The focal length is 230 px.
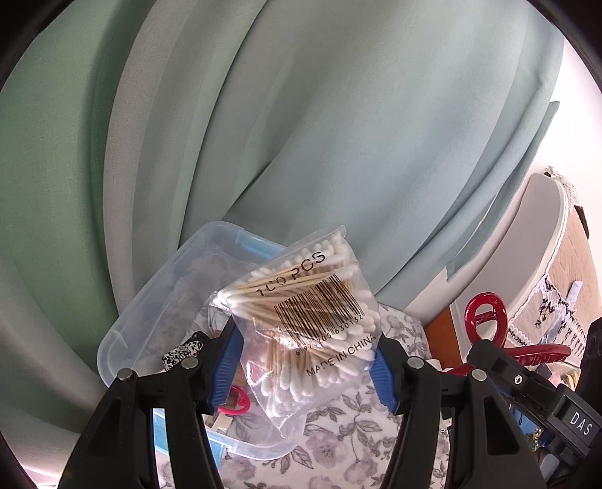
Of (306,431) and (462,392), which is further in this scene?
(306,431)

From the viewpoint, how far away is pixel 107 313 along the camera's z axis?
13.30 inches

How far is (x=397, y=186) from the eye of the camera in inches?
14.93

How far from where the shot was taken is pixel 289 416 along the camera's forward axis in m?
0.09

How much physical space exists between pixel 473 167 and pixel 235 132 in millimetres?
430

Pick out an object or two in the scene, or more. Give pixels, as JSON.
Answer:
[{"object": "clear plastic bin", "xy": [151, 309]}, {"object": "padded headboard", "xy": [546, 263]}]

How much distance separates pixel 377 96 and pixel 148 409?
16.34 inches

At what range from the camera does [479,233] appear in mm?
387

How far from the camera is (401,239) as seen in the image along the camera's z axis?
438 millimetres

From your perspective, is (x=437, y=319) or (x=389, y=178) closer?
(x=389, y=178)

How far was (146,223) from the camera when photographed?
301 millimetres

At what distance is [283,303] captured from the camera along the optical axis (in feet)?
0.35

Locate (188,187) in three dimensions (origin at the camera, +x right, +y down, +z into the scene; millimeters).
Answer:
(-185, -115, 343)

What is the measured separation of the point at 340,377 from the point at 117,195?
0.28 m

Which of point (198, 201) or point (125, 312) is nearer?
point (125, 312)

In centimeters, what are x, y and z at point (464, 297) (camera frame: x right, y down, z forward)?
(43.0, 10.8, 47.9)

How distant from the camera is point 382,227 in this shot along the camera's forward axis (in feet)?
1.44

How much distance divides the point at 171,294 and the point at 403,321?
0.57 metres
